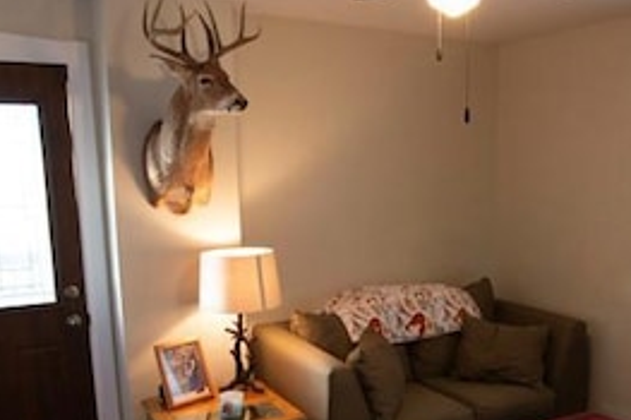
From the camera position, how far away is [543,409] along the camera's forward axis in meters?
3.50

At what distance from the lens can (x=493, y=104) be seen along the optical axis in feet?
14.9

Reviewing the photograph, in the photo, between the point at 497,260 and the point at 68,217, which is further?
the point at 497,260

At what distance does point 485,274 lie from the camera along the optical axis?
4.60 meters

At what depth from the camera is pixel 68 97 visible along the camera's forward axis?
345 centimetres

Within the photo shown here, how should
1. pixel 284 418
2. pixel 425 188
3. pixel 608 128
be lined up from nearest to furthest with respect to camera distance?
pixel 284 418
pixel 608 128
pixel 425 188

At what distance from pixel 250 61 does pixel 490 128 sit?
170 centimetres

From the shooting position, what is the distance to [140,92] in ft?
11.1

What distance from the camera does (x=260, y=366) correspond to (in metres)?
3.61

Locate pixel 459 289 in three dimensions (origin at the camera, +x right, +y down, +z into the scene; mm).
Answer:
(911, 502, 4158)

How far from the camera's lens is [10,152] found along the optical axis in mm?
3393

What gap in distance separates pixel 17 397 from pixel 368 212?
2.11 metres

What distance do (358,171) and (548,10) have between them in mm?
1352

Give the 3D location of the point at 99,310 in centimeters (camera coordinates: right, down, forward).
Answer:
(-106, 52, 353)

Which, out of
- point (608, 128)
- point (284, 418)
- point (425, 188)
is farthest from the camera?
point (425, 188)

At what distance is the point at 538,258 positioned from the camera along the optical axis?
4.19 meters

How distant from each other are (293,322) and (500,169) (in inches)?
72.3

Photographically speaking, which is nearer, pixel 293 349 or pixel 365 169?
pixel 293 349

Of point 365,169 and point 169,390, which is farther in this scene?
point 365,169

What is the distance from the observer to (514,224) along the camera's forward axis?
440cm

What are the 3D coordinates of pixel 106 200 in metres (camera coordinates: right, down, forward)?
(-0.97, -0.02, 3.45)

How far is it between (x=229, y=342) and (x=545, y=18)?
240cm

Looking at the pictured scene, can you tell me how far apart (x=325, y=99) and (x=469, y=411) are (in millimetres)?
1907
